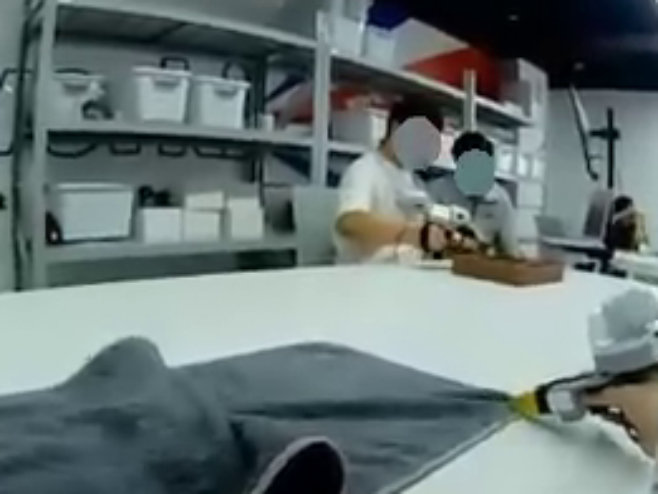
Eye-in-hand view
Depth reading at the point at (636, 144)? roughly 5.80 m
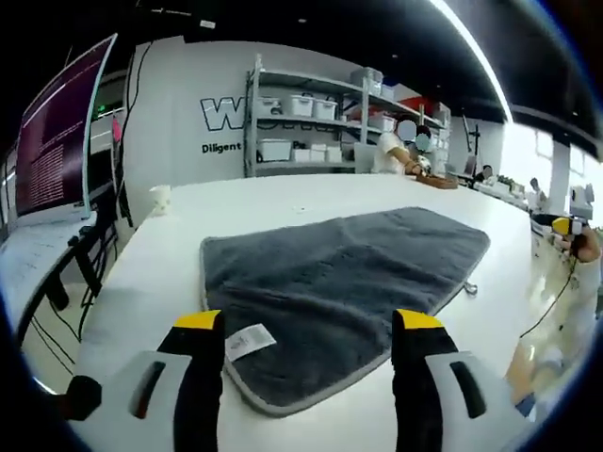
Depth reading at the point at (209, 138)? roughly 2.22 m
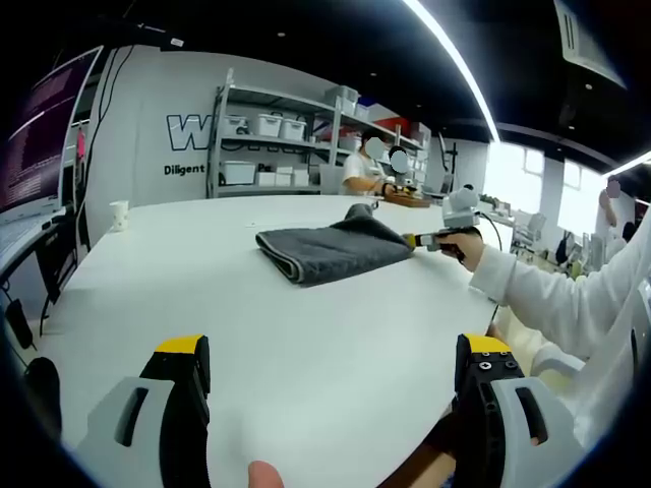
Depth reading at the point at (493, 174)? roughly 4.42 m
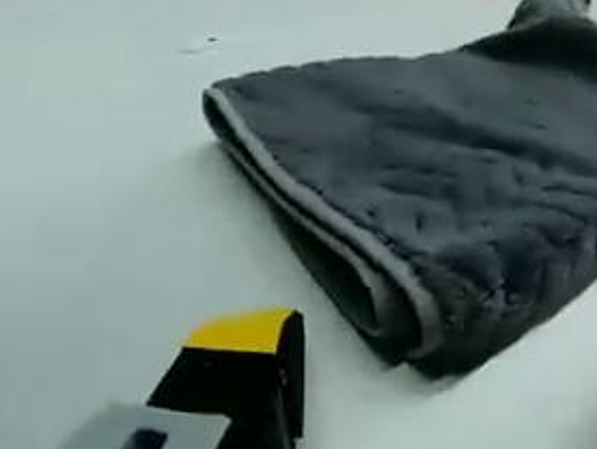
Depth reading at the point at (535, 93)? roughly 0.24 m
